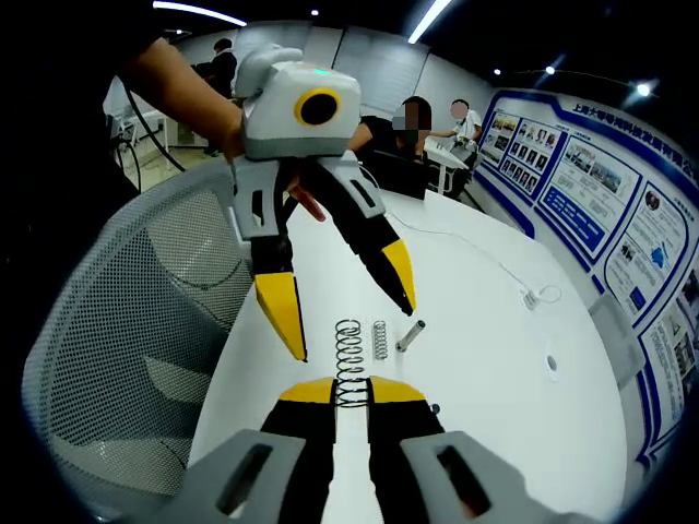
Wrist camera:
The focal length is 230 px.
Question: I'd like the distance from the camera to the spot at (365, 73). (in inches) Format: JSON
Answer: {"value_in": 122.2}

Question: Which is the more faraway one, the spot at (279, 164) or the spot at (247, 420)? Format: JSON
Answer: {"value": "spot at (247, 420)"}

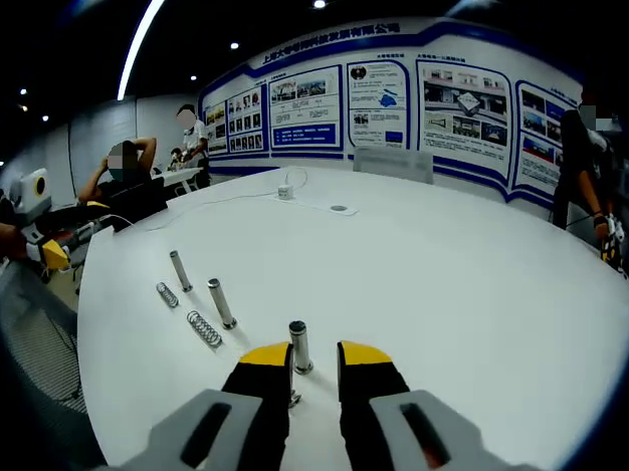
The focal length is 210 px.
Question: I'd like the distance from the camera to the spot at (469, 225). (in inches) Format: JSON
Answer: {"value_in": 16.6}

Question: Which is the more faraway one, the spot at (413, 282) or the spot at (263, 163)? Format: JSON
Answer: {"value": "spot at (263, 163)"}

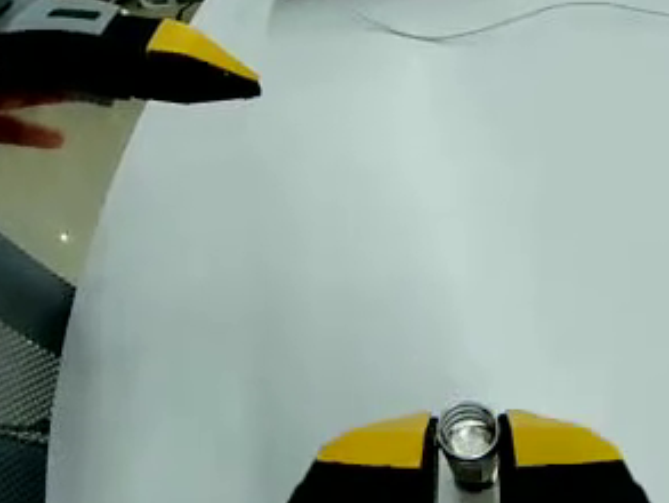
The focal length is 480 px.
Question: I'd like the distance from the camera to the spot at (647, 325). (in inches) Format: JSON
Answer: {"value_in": 6.9}

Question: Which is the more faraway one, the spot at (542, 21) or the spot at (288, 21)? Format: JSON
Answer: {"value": "spot at (288, 21)"}

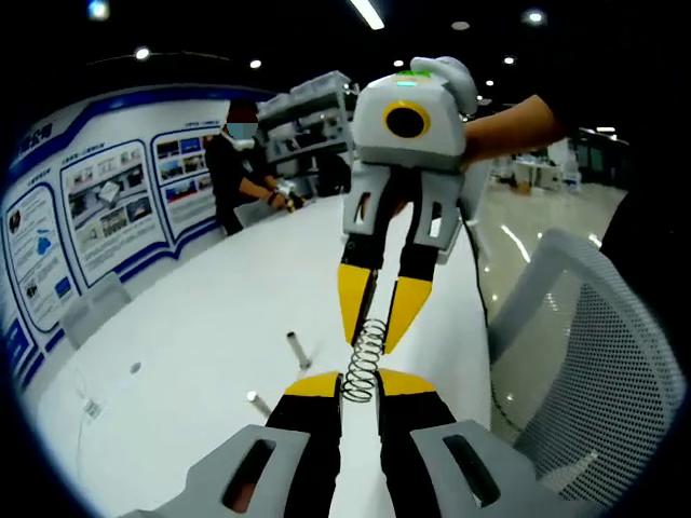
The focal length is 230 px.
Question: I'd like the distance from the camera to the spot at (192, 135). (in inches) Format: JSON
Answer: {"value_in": 66.3}

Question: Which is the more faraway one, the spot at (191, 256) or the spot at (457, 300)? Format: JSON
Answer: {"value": "spot at (191, 256)"}

